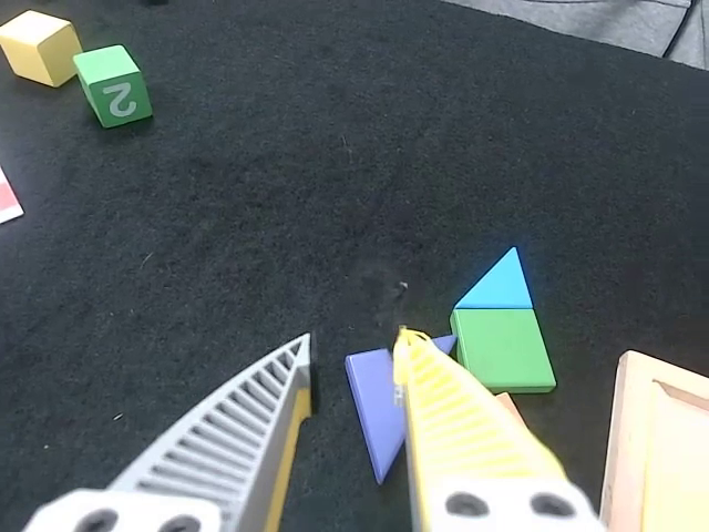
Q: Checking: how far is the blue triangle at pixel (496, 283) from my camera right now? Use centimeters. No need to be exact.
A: 22 cm
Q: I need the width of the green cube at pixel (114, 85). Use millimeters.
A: 31 mm
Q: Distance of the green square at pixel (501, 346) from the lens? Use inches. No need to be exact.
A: 8 in
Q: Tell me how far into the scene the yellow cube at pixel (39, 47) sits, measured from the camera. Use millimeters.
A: 265 mm
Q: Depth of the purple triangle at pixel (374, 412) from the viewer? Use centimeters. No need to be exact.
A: 18 cm
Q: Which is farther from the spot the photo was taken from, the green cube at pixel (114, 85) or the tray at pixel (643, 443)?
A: the green cube
